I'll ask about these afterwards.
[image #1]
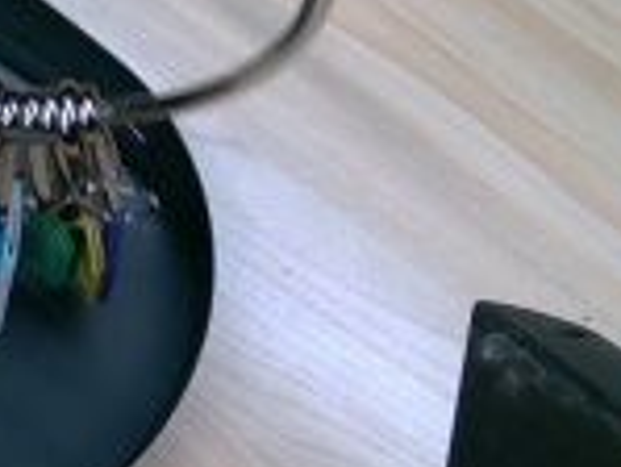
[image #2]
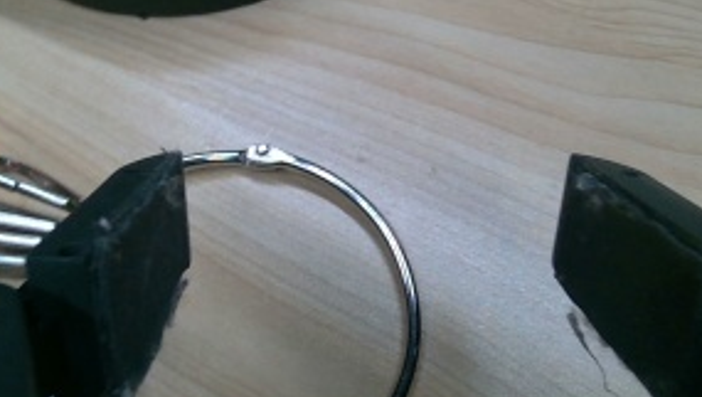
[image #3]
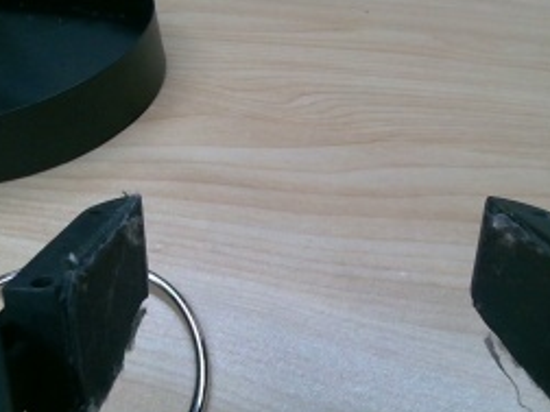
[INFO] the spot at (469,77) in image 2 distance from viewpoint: 16 cm
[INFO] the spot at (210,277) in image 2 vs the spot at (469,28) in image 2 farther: The spot at (469,28) in image 2
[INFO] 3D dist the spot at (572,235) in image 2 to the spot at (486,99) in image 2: 7 cm
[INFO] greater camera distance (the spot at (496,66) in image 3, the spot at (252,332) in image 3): The spot at (496,66) in image 3
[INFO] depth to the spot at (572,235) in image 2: 10 cm
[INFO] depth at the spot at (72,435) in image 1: 25 cm
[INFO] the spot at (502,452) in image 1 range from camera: 10 cm
